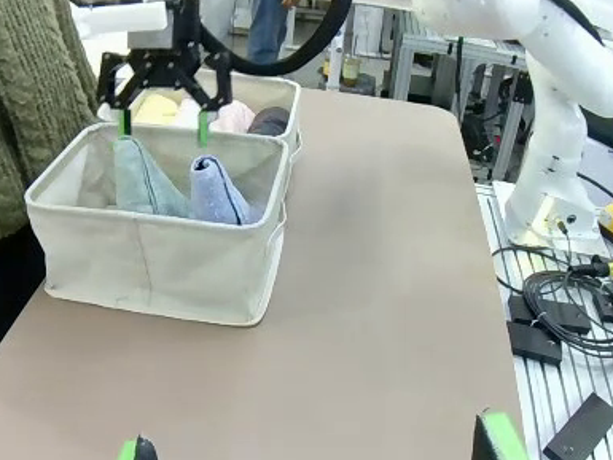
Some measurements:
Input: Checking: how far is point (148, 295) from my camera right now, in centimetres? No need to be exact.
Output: 64 centimetres
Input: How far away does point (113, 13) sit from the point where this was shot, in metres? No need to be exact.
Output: 0.51 metres
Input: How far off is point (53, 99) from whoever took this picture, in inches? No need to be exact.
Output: 28 inches
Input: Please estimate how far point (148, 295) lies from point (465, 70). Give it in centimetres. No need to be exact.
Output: 234 centimetres
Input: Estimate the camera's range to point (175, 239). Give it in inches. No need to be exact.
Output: 23 inches
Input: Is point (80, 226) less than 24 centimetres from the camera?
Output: No
